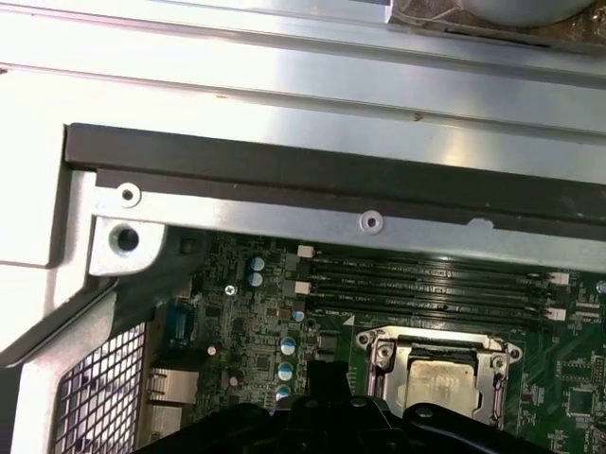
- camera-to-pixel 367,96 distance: 25.5cm
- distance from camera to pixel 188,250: 14.1cm
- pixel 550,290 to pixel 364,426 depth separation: 11.4cm
